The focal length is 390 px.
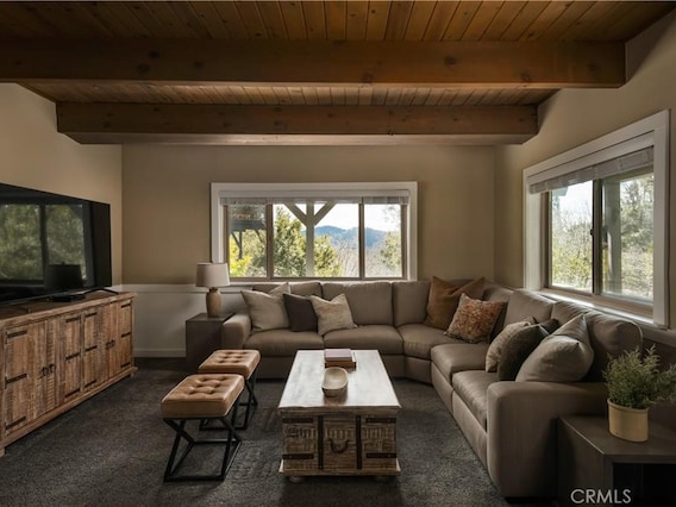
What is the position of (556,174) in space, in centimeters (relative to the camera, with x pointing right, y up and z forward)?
(186, 68, 334)

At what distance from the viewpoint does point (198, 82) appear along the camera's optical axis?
263 cm

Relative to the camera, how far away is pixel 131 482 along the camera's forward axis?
86.8 inches

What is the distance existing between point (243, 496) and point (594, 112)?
11.2ft

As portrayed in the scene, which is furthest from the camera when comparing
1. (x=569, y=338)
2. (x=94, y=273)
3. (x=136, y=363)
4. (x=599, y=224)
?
(x=136, y=363)

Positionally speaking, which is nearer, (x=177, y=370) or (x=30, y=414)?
(x=30, y=414)

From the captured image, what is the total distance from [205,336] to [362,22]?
122 inches

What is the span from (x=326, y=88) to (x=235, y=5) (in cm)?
122

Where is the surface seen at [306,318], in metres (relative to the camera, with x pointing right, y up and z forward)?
(-0.32, -0.66, 3.98)

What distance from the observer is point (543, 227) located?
3874 millimetres

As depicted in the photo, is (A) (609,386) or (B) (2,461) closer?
(A) (609,386)

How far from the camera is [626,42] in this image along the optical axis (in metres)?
2.56

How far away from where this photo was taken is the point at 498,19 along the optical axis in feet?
7.69

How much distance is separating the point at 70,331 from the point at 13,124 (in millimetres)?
1747

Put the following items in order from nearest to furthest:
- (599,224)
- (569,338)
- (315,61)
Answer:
(569,338) → (315,61) → (599,224)

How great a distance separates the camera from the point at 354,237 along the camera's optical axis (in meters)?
4.81

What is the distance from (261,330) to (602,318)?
2881 mm

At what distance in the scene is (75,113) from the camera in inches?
145

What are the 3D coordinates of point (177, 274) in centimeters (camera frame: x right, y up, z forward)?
(-191, -25, 470)

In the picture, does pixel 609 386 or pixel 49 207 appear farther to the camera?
pixel 49 207

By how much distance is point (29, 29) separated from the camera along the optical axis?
2.49 meters

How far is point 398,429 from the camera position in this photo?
110 inches

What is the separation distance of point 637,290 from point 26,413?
4.19 m
